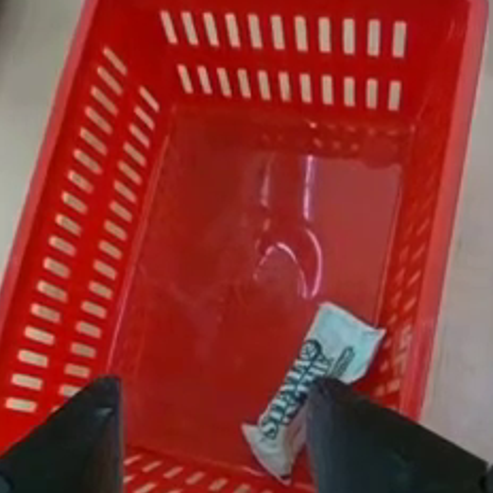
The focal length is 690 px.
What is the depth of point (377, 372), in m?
0.199
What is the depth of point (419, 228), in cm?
18.2
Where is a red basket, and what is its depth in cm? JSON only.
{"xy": [107, 132], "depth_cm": 22.1}
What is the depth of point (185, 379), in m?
0.227
